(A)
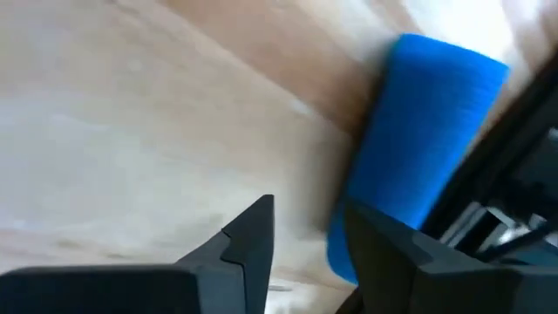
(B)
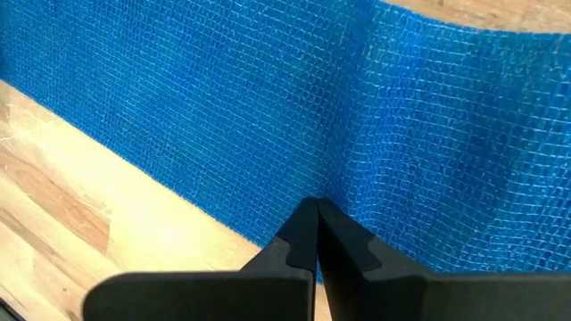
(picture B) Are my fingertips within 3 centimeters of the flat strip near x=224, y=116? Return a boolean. false
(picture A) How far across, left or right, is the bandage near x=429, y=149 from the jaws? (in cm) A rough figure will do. right 4 centimeters
